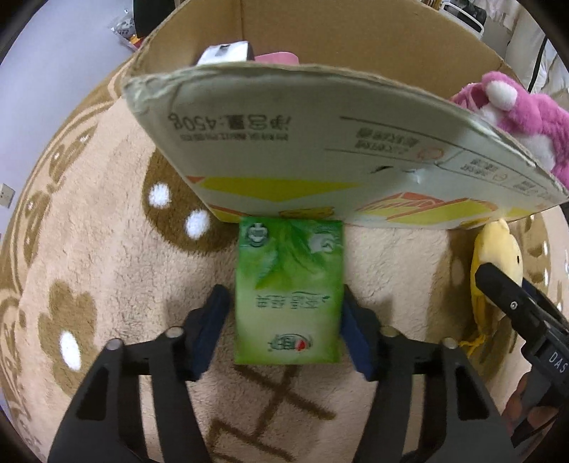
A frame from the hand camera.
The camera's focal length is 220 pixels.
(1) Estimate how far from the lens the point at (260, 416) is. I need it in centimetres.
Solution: 10.4
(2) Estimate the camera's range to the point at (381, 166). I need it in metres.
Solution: 0.057
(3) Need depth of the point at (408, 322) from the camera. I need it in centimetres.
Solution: 12.2
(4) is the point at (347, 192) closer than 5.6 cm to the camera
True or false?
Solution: False.
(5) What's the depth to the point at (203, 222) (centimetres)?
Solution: 13.5
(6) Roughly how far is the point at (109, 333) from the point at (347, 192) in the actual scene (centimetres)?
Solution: 17.6
